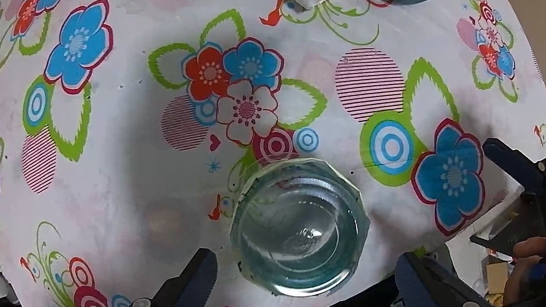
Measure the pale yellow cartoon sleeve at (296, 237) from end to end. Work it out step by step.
Physical size ≈ 6.3 cm
Edges: (277, 294), (322, 160)
Size in the image = √((322 − 277)² + (294 − 160)²) = 141 px
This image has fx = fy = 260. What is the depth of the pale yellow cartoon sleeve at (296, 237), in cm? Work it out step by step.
Distance from the camera = focal length × physical size ÷ size in the image = 260 × 6.3 ÷ 141 = 11.6 cm
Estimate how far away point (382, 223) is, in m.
0.187
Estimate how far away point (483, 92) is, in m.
0.199
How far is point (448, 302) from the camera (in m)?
0.074
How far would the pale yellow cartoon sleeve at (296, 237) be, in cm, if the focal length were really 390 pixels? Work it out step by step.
Distance from the camera = focal length × physical size ÷ size in the image = 390 × 6.3 ÷ 141 = 17.4 cm
